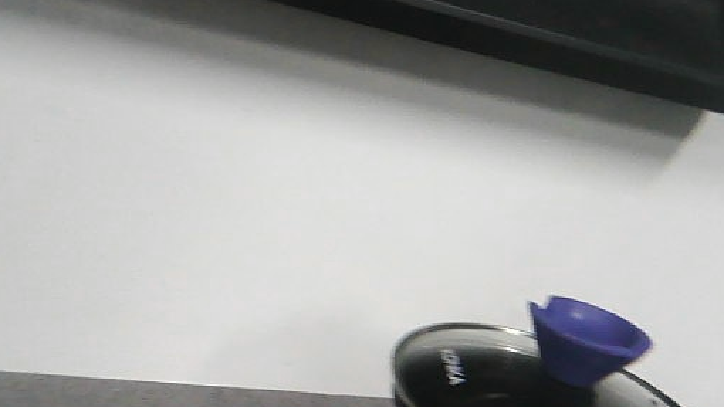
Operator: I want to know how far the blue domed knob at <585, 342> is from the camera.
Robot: 30.2 centimetres
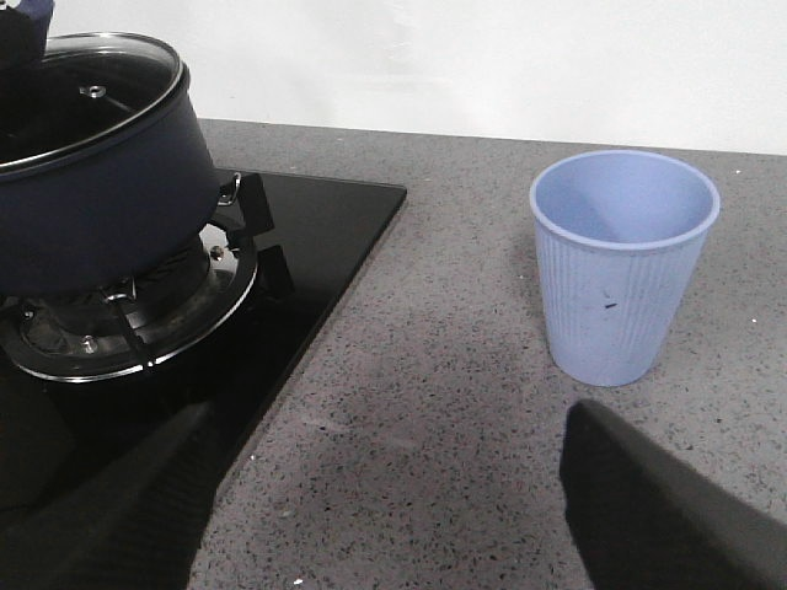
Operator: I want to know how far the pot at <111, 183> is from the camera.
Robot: 31.8 centimetres
